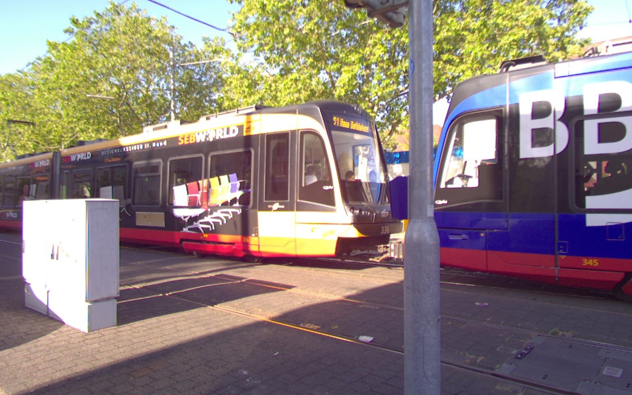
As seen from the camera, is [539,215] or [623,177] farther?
[539,215]

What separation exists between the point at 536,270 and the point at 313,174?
4.04 metres

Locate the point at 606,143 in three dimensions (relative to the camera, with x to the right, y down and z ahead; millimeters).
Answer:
(3744, -673, 5798)

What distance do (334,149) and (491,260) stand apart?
4978 millimetres

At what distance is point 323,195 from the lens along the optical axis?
834cm

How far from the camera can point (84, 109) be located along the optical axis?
2779 cm

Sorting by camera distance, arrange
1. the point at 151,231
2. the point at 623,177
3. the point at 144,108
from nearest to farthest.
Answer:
1. the point at 623,177
2. the point at 151,231
3. the point at 144,108

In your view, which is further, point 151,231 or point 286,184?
point 151,231

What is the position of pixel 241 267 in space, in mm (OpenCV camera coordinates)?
(-1571, 1432, 9190)

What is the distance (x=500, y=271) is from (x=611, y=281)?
53.6 inches

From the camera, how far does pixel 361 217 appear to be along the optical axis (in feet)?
25.9

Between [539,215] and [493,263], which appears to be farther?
[493,263]

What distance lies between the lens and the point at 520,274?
6.52 m

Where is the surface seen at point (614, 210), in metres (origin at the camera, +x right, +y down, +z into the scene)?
(3.79, 0.16, 5.72)

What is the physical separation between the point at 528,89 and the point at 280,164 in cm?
453

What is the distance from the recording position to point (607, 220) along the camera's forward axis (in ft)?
18.9

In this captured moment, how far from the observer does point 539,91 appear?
20.7 feet

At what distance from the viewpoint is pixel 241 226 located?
31.1 ft

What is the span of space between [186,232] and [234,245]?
1.69 meters

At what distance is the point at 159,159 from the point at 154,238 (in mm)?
2055

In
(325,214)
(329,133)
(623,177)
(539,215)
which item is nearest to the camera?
(623,177)

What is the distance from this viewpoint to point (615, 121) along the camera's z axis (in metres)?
5.82

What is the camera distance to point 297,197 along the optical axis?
330 inches
